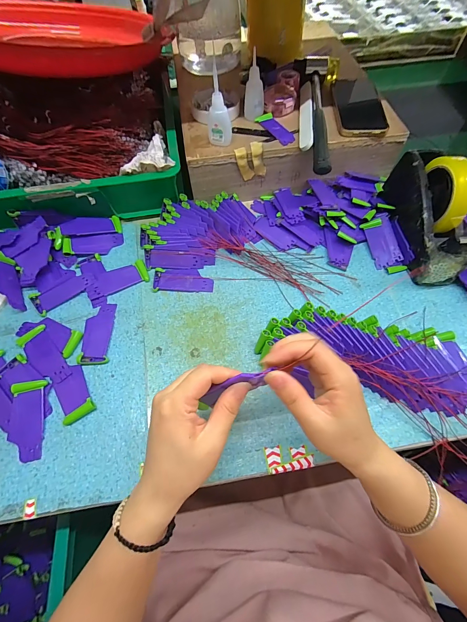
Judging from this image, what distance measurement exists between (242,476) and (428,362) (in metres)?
0.26

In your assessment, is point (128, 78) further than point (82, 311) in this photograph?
Yes

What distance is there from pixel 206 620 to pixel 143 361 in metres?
0.31

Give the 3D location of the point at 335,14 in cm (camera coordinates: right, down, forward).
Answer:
(28.7, -83.0, 78.4)

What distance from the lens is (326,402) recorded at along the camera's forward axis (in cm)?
22.5

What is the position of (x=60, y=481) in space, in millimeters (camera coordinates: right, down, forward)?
(-192, 189, 311)

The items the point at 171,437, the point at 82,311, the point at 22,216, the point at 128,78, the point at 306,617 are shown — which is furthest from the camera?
the point at 128,78

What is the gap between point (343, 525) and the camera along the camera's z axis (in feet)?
1.35

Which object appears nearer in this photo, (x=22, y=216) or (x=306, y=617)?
(x=306, y=617)

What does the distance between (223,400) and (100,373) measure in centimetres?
21.0

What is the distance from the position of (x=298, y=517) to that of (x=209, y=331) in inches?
12.88

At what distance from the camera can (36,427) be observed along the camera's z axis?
33.1 centimetres

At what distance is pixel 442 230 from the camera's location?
0.38 meters

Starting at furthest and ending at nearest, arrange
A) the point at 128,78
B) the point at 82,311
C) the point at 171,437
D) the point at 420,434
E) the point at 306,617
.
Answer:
the point at 128,78, the point at 82,311, the point at 420,434, the point at 306,617, the point at 171,437

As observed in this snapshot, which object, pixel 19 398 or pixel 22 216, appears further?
pixel 22 216

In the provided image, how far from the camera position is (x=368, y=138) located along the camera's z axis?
0.43 m

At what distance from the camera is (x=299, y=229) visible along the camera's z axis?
1.485 ft

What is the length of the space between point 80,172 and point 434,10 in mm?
1082

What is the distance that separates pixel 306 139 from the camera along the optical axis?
1.346 feet

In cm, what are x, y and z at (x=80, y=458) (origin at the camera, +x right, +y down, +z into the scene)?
(-17.5, 16.8, 32.1)

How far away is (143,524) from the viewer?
0.695 ft

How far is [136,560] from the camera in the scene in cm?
21.8

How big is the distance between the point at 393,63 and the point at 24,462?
1153 millimetres
